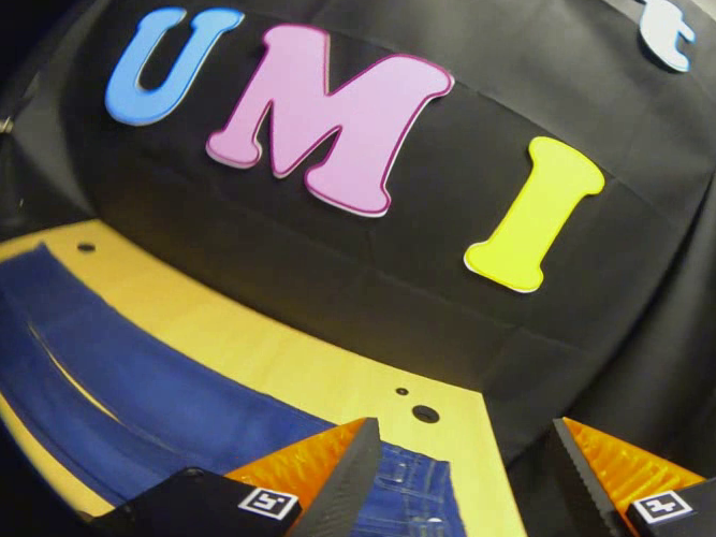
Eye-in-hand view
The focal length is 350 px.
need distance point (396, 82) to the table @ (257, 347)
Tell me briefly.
That's roughly 22.2 inches.
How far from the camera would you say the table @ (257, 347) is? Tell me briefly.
The table @ (257, 347) sits about 23.9 inches away.
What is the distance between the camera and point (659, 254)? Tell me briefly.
21.0 inches.
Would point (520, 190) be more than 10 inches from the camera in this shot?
yes
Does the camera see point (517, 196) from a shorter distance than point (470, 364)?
yes
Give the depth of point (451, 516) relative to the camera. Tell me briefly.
The depth is 13.6 inches.
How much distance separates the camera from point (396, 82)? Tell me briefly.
It's 18.9 inches away.
